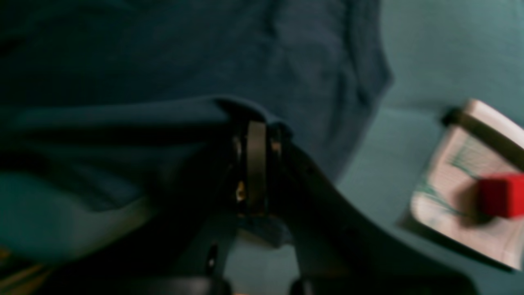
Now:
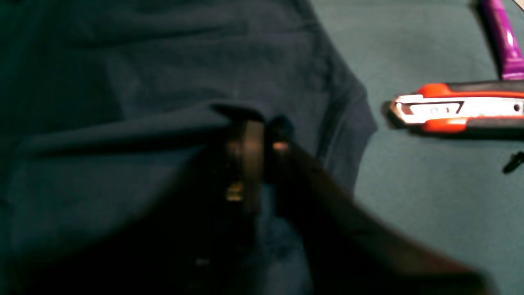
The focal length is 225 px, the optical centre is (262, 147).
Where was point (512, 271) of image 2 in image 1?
[473, 41]
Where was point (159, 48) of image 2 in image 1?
out of view
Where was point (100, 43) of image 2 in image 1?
out of view
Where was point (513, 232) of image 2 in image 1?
[479, 18]
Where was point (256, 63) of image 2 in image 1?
out of view
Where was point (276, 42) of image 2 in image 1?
out of view
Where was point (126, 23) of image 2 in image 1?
out of view
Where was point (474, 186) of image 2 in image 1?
out of view
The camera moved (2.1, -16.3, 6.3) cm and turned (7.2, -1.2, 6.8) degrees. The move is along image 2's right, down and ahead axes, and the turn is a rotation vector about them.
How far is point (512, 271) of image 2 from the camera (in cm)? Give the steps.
Match in image 1: (473, 41)
Lens distortion: too large to triangulate
Estimated depth ≈ 13.3 cm
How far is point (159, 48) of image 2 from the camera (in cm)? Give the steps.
Match in image 1: out of view, so can't triangulate
Estimated depth ≈ 15.7 cm
